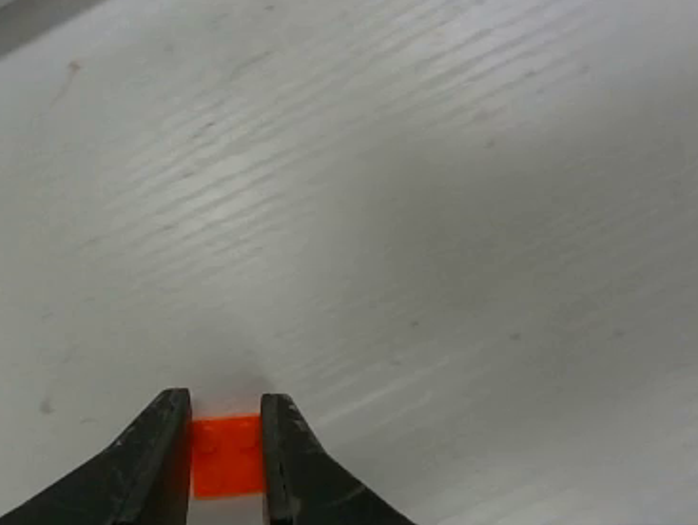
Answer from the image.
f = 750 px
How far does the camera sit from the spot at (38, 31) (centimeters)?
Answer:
16.0
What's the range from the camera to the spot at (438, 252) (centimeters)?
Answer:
16.0
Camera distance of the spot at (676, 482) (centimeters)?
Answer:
15.8
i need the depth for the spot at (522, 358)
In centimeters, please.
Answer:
15.9
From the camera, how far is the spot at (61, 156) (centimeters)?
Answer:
15.7
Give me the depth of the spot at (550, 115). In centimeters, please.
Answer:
16.6
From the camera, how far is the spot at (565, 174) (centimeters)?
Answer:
16.4
